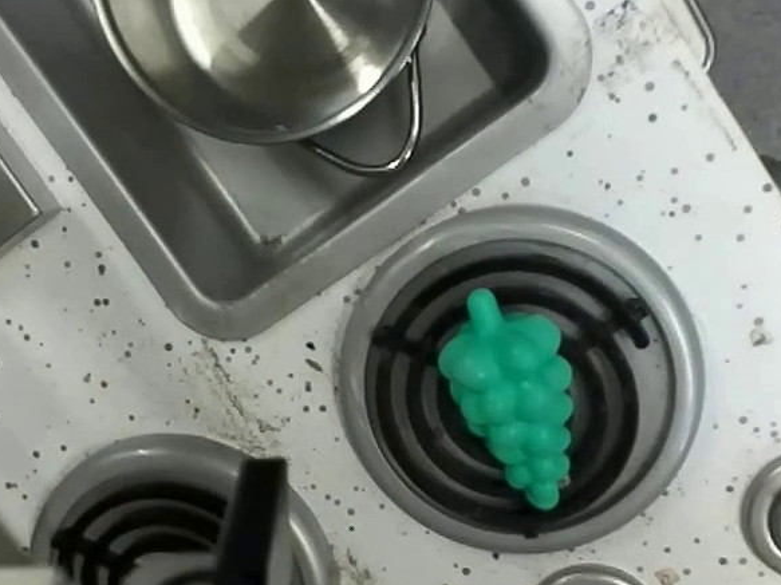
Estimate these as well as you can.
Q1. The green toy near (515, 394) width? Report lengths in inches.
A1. 1.6 inches

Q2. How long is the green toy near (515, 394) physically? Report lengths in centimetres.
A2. 7.7 centimetres

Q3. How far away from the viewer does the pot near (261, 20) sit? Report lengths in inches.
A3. 15.0 inches

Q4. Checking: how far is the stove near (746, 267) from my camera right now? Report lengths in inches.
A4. 14.1 inches

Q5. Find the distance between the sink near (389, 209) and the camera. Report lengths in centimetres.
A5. 37.3 centimetres

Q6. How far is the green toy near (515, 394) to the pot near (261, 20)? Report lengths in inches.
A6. 7.0 inches

